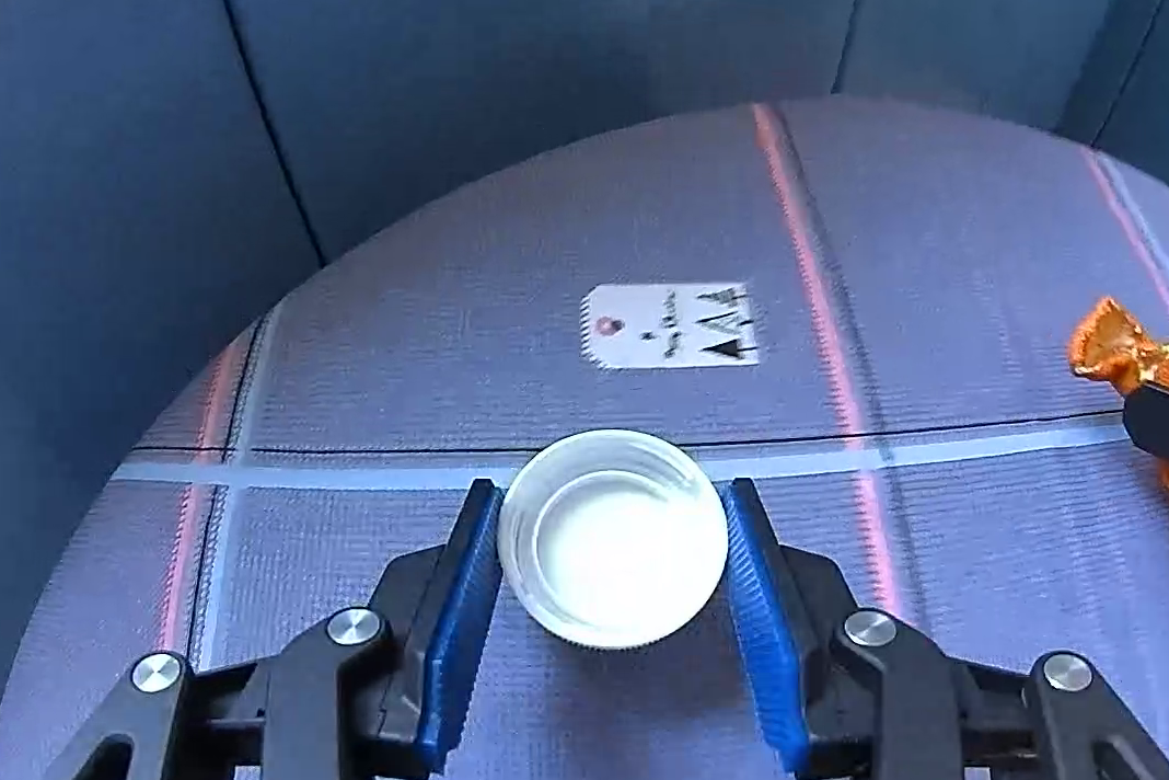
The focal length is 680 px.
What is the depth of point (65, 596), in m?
0.122
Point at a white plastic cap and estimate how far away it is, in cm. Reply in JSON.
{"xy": [612, 540], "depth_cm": 12.3}
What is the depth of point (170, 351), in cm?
22.7
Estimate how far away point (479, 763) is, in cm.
11.3
